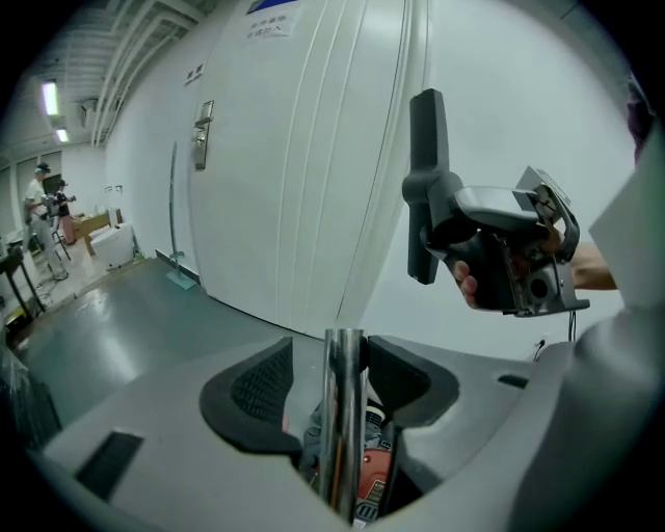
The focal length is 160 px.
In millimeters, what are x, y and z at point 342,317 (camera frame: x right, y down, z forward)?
(45, 237, 692)

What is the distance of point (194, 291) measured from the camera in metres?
0.882

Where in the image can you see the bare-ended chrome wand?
[344, 415]

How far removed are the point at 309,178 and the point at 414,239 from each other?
43.3cm

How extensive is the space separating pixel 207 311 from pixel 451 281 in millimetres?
1270

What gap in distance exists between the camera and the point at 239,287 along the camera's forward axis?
76.1cm

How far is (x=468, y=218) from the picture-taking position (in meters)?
0.086

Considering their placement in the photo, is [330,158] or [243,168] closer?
[330,158]

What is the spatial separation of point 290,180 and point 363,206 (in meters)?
0.271

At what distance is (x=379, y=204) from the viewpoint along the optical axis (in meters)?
0.479

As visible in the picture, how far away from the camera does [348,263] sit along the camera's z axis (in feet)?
1.911

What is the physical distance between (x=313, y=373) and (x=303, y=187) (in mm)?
785

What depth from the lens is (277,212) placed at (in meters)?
0.560

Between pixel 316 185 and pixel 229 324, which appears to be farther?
pixel 229 324

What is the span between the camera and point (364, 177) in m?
0.456

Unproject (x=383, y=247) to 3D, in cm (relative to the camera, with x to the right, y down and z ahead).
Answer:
(18.0, -6.2, 53.2)

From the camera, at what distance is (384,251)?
0.537 m

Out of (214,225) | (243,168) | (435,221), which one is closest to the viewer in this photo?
(435,221)
